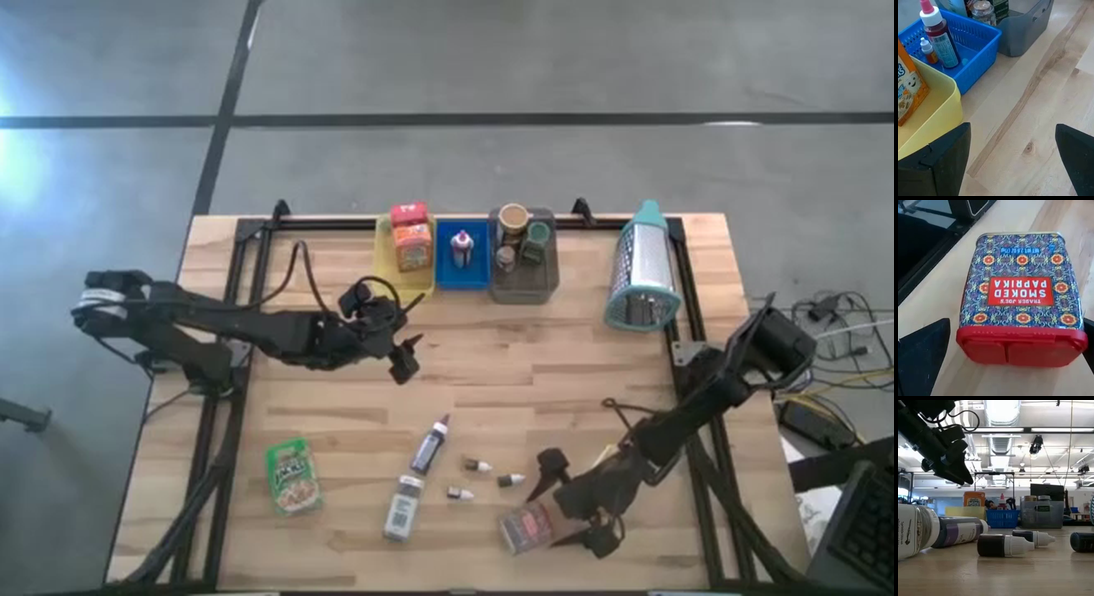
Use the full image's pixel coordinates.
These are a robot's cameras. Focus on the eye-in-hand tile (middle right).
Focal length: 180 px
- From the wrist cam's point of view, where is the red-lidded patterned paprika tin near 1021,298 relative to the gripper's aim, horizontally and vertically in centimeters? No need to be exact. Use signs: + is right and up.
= 0, 2
